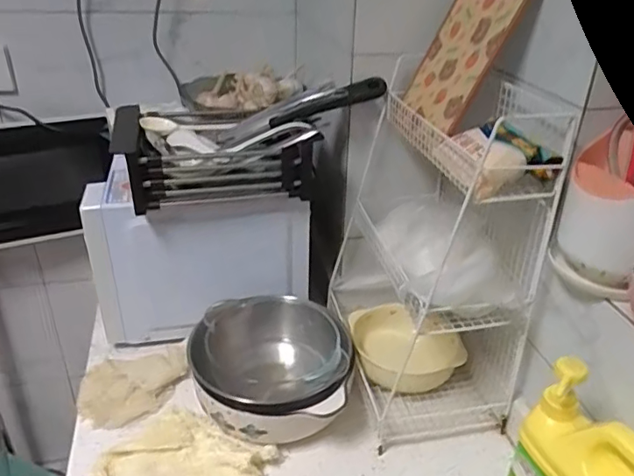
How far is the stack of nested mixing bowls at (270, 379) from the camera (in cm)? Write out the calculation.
Opposite edges: (188, 364), (354, 364)
True size ≈ 23.3 cm
Size in the image = 354 - 188 = 166 px
Focal length ≈ 560 px
Distance from the camera = focal length * true size / size in the image = 560 * 23.3 / 166 = 78.6 cm
